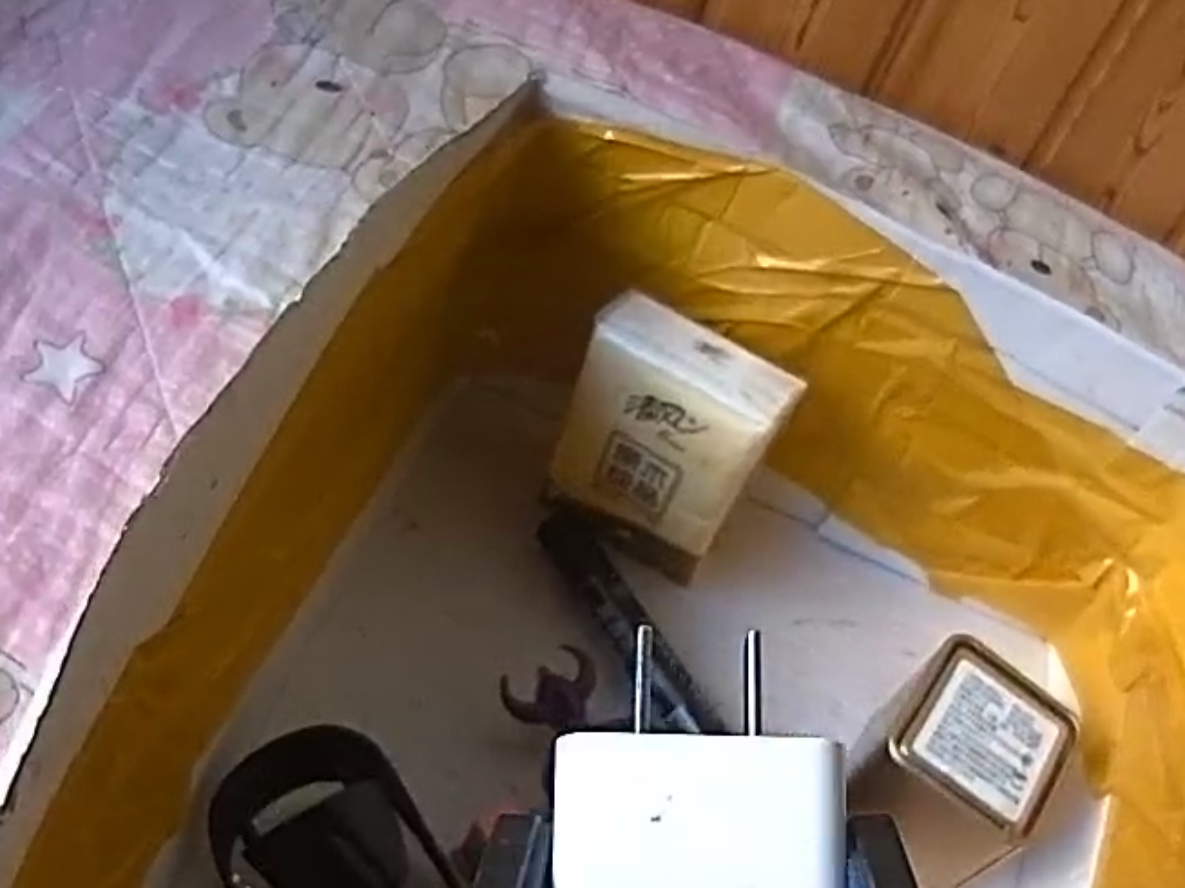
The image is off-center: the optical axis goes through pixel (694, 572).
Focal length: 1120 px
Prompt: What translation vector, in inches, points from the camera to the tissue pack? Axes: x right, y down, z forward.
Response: (-0.1, -1.1, 11.7)

